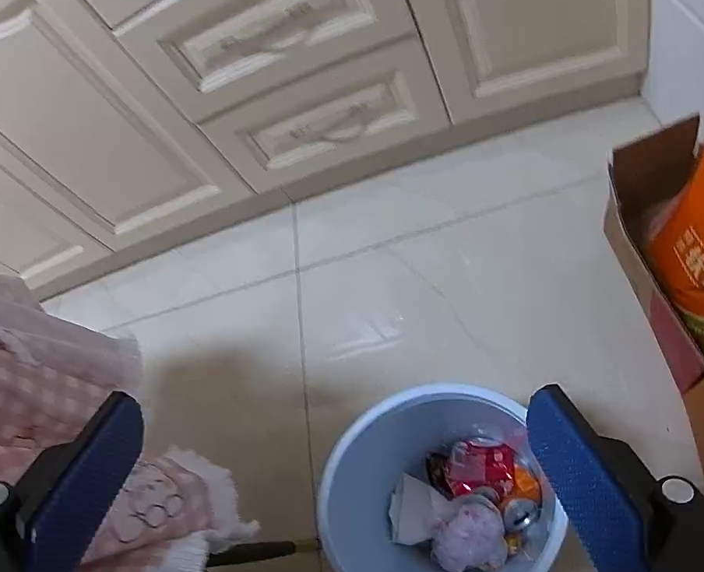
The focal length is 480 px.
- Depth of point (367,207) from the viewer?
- I'd estimate 0.940 m.
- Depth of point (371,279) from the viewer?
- I'd estimate 0.868 m.
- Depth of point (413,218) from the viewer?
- I'd estimate 0.891 m.
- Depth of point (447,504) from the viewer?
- I'd estimate 0.597 m.
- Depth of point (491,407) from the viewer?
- I'd estimate 0.470 m.
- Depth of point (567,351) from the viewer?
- I'd estimate 0.689 m.
